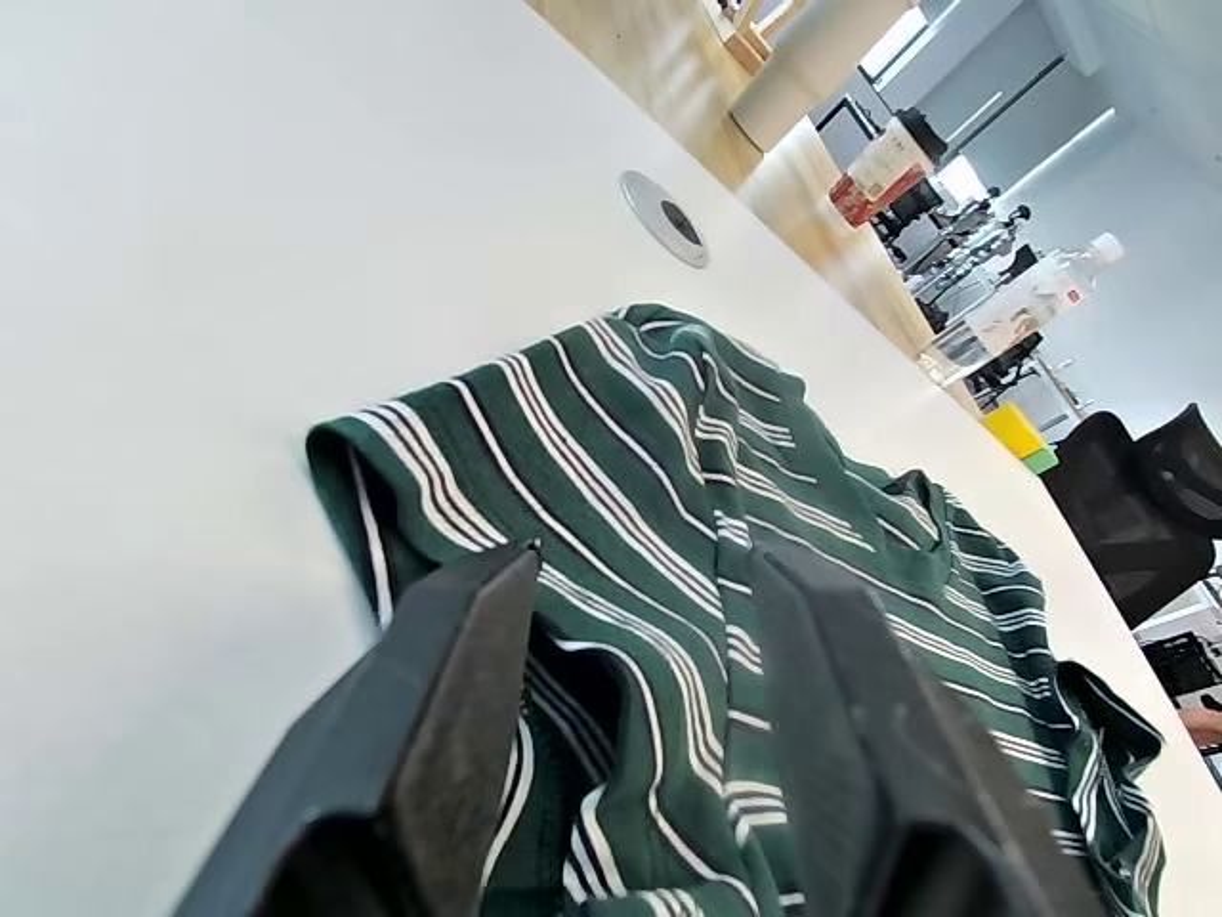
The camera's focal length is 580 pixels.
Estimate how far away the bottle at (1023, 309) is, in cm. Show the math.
Real size: about 5.6 cm
Opposite edges: (1007, 284), (1036, 329)
Apparent size = sqrt((1036 - 1007)^2 + (329 - 284)^2) = 54 px
Depth = focal length * real size / apparent size = 580 * 5.6 / 54 = 60.1 cm
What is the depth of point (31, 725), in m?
0.069
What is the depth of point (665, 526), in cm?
16.6
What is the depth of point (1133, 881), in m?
0.240
